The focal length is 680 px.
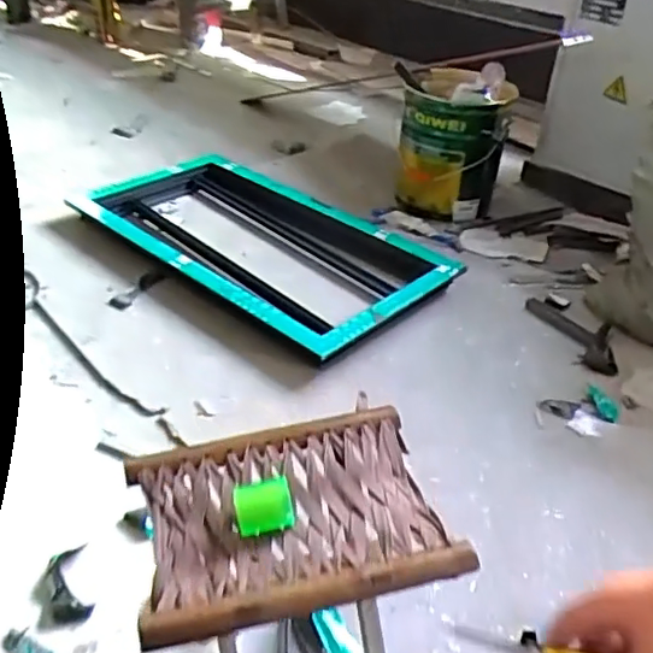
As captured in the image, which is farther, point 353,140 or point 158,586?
point 353,140

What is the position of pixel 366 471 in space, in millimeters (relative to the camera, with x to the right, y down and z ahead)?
(46, 164, 770)

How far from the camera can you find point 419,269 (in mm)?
1559

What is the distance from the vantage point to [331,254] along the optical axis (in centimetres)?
167.0

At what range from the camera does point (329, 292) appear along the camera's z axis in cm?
158.9

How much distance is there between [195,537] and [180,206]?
1.263 meters

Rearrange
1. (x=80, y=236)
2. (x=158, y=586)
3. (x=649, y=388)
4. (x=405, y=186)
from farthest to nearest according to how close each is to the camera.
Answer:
(x=405, y=186) → (x=80, y=236) → (x=649, y=388) → (x=158, y=586)

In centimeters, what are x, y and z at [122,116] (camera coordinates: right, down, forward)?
(-69.7, -71.8, 232.8)

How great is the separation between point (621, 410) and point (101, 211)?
4.053 feet

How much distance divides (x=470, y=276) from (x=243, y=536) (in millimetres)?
1055

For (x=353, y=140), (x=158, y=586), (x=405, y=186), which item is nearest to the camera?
(x=158, y=586)

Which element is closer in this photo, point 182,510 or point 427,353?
point 182,510

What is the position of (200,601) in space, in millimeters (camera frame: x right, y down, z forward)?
(-114, 250, 619)

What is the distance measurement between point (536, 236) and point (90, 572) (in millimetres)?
1419

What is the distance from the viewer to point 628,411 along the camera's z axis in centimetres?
129.4

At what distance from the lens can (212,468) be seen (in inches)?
29.60

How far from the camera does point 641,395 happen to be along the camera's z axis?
1.319 m

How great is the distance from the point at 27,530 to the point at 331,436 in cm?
57.9

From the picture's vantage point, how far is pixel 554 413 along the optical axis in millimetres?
1271

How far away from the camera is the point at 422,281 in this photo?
1.499 metres

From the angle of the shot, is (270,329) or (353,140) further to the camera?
(353,140)

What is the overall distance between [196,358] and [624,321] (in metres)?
0.914

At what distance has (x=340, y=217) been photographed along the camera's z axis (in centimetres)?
174.4
